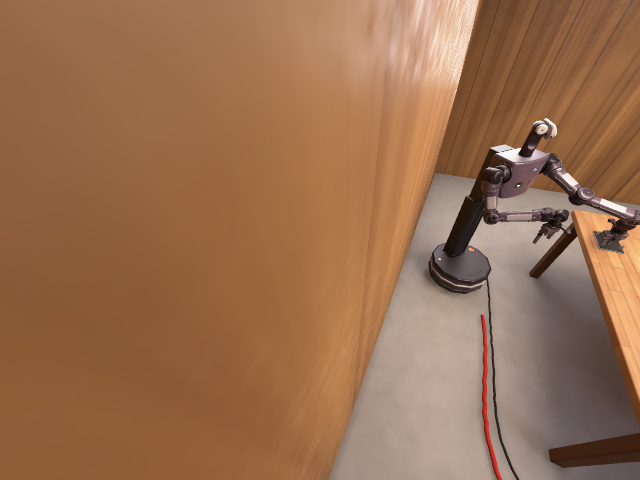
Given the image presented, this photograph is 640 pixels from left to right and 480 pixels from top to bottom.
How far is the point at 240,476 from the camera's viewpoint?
24.8 centimetres

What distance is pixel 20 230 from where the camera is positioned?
2.58 inches

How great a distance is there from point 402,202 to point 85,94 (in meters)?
0.90

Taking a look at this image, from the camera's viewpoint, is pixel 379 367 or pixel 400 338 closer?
pixel 379 367

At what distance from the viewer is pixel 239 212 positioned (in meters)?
0.14

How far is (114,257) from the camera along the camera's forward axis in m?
0.09

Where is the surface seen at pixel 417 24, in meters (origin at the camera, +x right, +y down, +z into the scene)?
(0.153, -0.339, 0.375)

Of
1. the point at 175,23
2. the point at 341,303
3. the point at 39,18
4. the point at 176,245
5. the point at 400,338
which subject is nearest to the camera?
the point at 39,18

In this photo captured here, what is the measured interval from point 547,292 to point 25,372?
10.607 ft

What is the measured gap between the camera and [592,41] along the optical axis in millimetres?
2451

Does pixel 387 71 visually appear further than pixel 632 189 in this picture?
No

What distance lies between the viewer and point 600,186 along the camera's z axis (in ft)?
10.36

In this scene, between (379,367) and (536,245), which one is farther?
(536,245)

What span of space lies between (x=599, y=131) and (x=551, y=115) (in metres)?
0.54

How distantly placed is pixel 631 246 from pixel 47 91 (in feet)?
9.04

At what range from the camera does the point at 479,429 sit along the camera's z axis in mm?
1619

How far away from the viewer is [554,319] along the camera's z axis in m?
2.12

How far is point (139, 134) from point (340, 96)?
0.18m

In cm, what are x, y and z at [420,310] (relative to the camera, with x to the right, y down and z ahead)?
(95.4, 66.9, 226.7)

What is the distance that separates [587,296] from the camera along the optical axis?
88.54 inches

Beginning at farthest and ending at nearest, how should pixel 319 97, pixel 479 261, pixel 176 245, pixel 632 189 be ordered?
pixel 632 189
pixel 479 261
pixel 319 97
pixel 176 245

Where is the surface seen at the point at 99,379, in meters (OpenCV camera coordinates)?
(-0.088, 0.056, 0.095)

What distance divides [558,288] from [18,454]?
333.4cm
